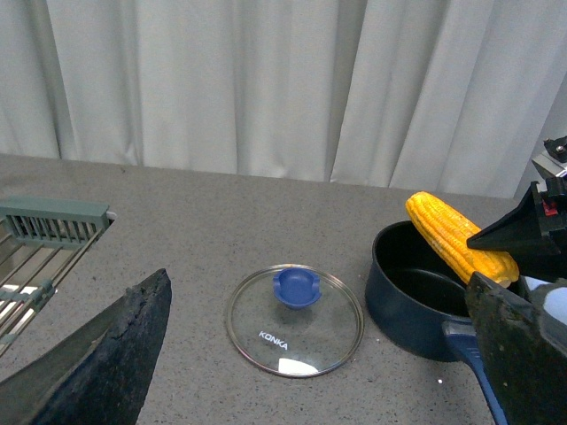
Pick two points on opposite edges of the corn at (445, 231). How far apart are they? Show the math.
Physical size: about 12.3 cm
Opposite edges: (409, 199), (507, 286)
Size in the image = sqrt((507 - 409)^2 + (286 - 199)^2) = 131 px
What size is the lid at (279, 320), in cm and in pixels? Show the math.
Physical size: about 16.8 cm
Opposite edges: (227, 320), (362, 320)
Size in the image = 362 - 227 = 135 px
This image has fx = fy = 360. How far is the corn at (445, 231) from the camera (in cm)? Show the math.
Distance from the camera = focal length * physical size / size in the image = 360 * 12.3 / 131 = 33.8 cm
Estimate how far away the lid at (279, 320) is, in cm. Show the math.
Distance from the camera = focal length * physical size / size in the image = 360 * 16.8 / 135 = 44.8 cm
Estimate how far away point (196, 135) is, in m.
0.711
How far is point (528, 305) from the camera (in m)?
0.083
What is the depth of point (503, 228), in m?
0.295
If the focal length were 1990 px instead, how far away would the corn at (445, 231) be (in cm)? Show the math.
Distance from the camera = focal length * physical size / size in the image = 1990 * 12.3 / 131 = 186.8 cm
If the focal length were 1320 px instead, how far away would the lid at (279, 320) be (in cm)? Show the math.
Distance from the camera = focal length * physical size / size in the image = 1320 * 16.8 / 135 = 164.3 cm
